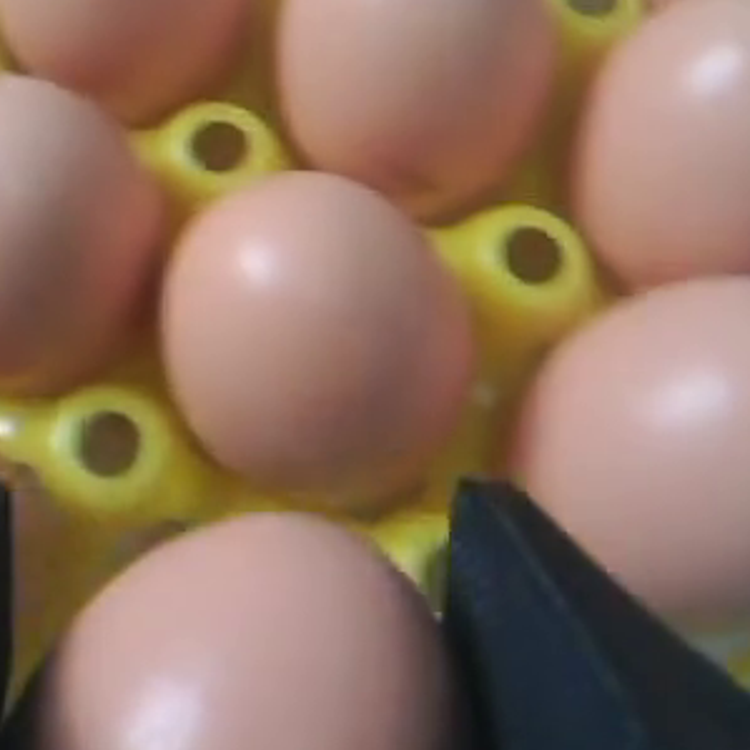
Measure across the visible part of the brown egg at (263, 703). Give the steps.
Actual size ≈ 3.2 cm
Edge pixels: (46, 703), (445, 703)
Size in pixels = 445 - 46 = 399 px
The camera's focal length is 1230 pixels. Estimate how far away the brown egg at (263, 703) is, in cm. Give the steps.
Depth = focal length · actual size / size in pixels = 1230 · 3.2 / 399 = 9.9 cm
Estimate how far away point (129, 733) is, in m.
0.09
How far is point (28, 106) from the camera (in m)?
0.16
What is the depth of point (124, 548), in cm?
17.0
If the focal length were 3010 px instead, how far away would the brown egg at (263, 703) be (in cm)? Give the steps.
Depth = focal length · actual size / size in pixels = 3010 · 3.2 / 399 = 24.1 cm
